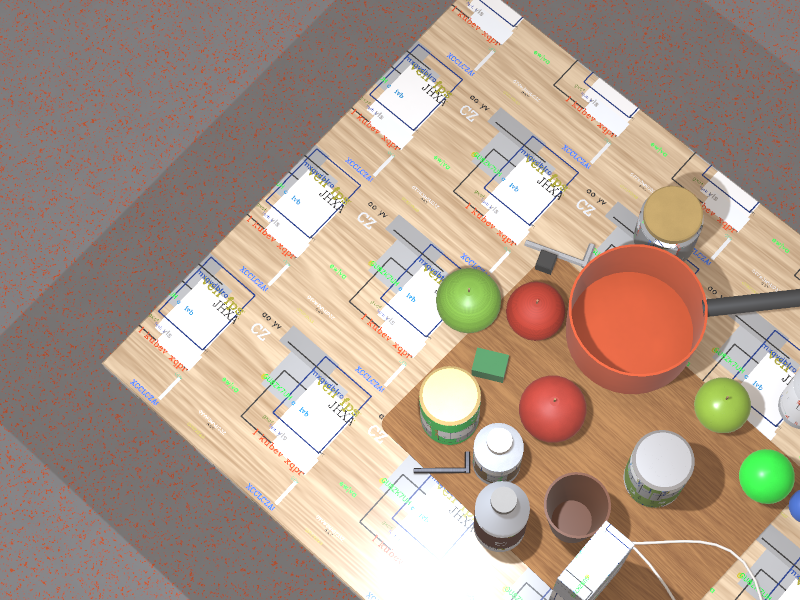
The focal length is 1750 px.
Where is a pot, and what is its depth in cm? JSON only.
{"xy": [646, 317], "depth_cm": 223.3}
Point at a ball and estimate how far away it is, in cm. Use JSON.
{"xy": [766, 476], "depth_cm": 210.5}
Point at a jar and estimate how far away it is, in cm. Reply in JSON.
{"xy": [670, 221], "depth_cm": 217.3}
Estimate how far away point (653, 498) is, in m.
2.107
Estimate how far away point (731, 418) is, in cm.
213.7
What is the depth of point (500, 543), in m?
2.092
